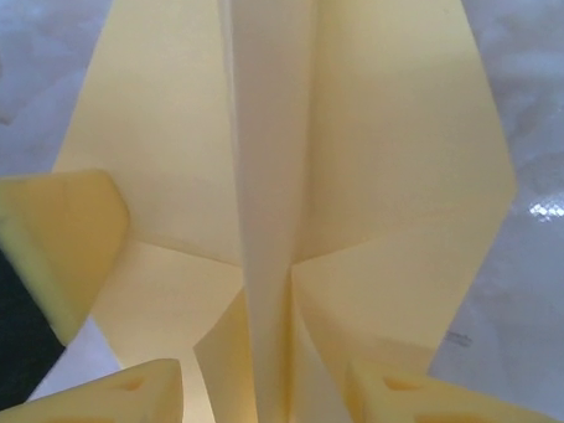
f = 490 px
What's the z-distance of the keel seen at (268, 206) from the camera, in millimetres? 125mm
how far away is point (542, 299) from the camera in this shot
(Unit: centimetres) 11.5cm
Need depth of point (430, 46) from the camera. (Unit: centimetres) 11.7cm
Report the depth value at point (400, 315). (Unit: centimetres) 12.1cm
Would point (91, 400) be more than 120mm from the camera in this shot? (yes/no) no
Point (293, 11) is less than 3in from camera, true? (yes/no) no
